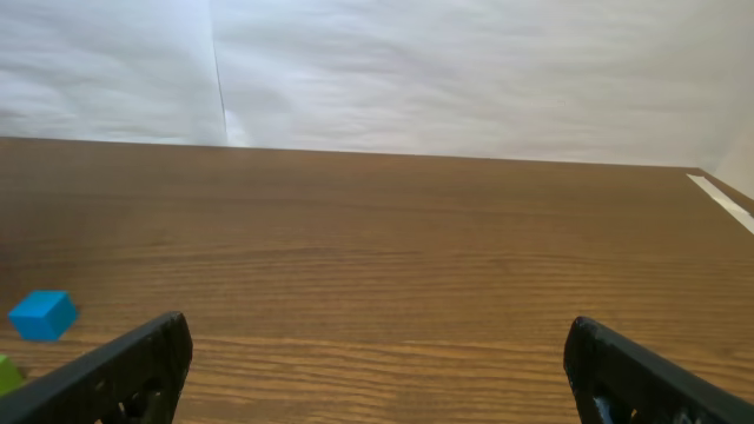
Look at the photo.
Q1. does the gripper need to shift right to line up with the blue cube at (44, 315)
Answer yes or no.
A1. No

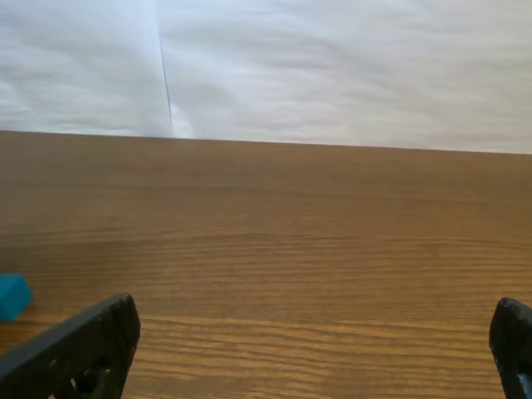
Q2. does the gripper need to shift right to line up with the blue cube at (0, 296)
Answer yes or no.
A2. No

